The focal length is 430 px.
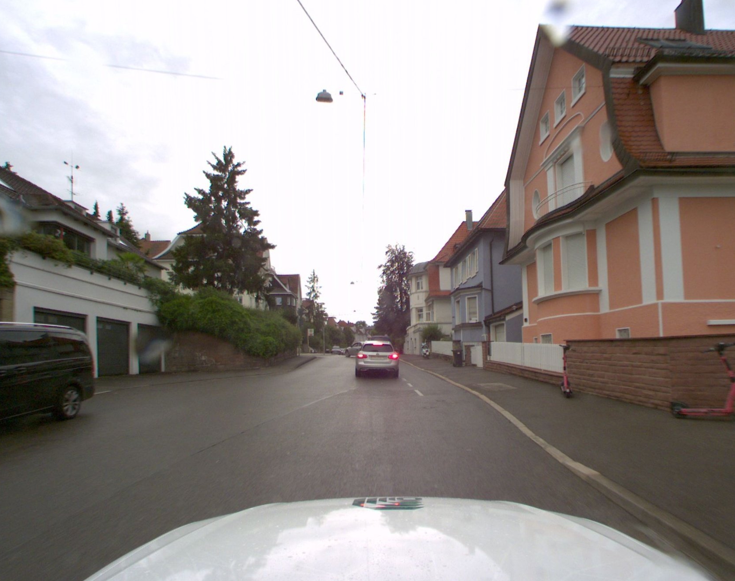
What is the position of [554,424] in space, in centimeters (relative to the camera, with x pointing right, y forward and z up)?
(309, 671, -218)

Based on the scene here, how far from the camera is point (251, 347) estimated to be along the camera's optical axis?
22.4 m

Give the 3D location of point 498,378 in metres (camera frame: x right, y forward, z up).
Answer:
(4.46, 14.05, -2.96)

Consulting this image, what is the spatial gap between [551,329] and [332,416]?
9523 mm

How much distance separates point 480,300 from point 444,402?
17.5 metres

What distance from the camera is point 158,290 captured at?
75.0 ft

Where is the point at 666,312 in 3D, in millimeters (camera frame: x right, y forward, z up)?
(7599, 10536, -564)

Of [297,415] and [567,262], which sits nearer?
[297,415]

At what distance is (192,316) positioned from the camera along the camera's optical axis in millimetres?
22182

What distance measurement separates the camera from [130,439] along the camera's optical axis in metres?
6.52

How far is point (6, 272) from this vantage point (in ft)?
43.7

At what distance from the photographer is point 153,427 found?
756 centimetres

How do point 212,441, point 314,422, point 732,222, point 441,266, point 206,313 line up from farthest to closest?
point 441,266 > point 206,313 > point 732,222 > point 314,422 > point 212,441

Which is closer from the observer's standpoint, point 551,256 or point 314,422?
point 314,422

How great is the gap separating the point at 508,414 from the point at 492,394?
2851 mm

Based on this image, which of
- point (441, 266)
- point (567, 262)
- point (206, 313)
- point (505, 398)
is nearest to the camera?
point (505, 398)

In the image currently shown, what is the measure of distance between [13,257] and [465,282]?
80.4ft

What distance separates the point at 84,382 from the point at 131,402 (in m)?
1.95

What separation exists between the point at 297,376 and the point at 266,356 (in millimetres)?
5647

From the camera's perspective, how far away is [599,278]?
13.4 meters

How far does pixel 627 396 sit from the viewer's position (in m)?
8.78

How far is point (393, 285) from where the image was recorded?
172ft
